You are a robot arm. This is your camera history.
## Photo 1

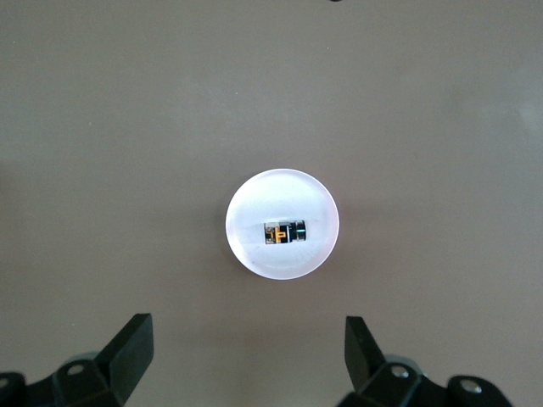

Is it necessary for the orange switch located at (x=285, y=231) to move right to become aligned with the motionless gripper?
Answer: no
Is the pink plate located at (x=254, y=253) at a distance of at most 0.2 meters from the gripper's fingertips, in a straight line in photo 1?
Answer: no
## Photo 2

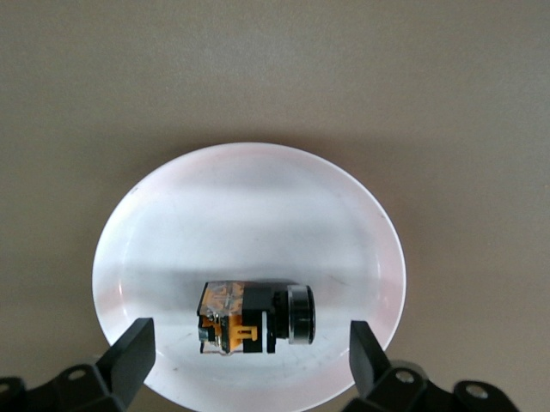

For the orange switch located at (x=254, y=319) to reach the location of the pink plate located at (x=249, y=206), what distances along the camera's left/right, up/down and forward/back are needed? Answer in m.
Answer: left: 0.004 meters; up: 0.062 meters; forward: 0.015 meters
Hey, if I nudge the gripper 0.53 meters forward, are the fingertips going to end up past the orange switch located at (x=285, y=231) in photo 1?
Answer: yes
